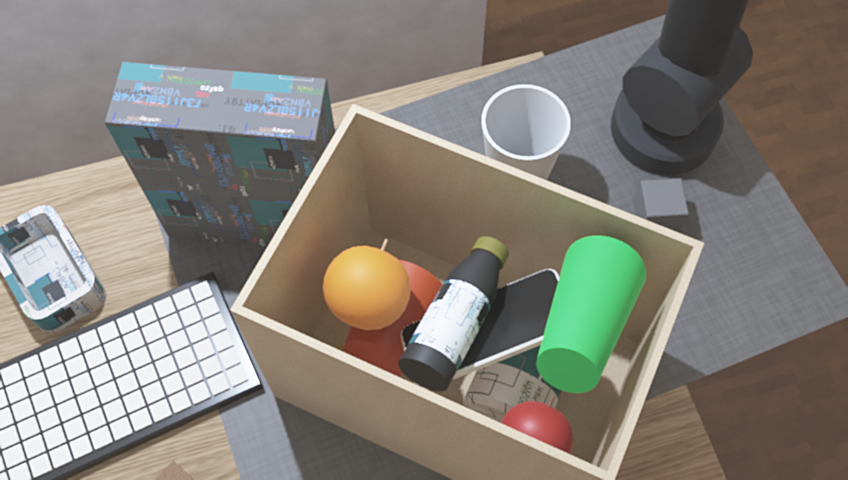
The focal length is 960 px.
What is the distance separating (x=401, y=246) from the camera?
0.97 m

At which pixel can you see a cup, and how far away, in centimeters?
[525,128], 97.7 centimeters

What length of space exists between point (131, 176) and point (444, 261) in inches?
13.55

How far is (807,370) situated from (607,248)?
959 millimetres

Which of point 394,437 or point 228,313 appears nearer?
point 394,437

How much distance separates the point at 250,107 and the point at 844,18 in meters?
1.46

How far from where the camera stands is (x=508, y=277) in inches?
36.61

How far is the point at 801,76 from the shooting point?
1792 millimetres

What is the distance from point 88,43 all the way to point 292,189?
0.46 metres

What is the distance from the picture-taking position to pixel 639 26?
1.09 meters

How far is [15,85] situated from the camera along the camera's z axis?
1186 mm

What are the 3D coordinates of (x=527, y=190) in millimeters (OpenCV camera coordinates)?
(83, -40, 770)

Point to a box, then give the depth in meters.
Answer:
[219,146], 0.803 meters

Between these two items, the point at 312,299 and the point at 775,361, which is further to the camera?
the point at 775,361

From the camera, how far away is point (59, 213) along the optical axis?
0.99m

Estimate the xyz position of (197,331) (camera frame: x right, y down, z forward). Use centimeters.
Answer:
(-21.7, 8.7, 91.9)

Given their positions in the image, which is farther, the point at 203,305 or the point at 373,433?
the point at 203,305

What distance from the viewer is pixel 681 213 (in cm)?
94.4

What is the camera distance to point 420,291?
83.7cm
